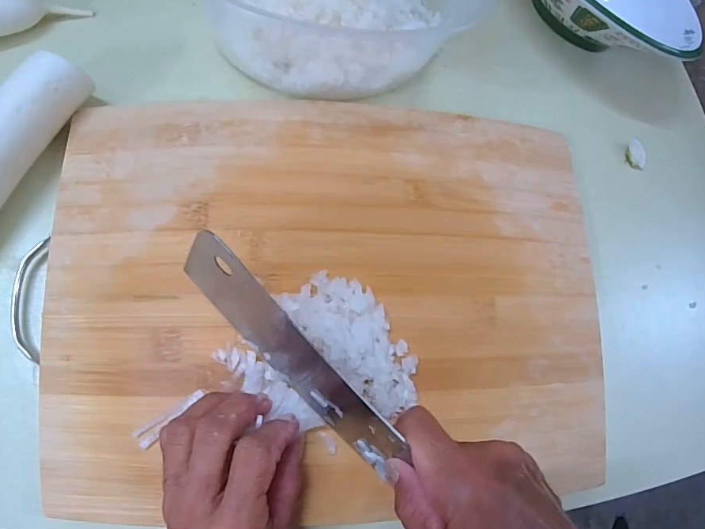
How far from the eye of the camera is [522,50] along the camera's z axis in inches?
16.46

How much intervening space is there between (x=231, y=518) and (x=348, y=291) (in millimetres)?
146

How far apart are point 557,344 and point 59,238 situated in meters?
0.338

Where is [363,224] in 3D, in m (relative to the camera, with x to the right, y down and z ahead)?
(0.007, -0.025, 0.309)

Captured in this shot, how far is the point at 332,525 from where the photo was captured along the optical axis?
0.829 ft

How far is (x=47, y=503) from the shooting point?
22.4 centimetres

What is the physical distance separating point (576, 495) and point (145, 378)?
0.980 feet

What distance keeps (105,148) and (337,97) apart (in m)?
0.166

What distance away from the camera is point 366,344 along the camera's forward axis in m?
0.272

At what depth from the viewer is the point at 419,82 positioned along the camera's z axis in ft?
1.231

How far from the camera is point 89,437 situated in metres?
0.241

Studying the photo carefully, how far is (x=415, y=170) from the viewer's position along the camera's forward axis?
0.328 meters

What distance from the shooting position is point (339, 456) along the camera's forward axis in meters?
0.264

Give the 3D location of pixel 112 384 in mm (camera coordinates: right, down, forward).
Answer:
(-140, 68, 253)

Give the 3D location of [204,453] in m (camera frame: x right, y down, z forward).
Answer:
(-0.067, 0.086, 0.203)

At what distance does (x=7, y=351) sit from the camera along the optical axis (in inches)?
10.11
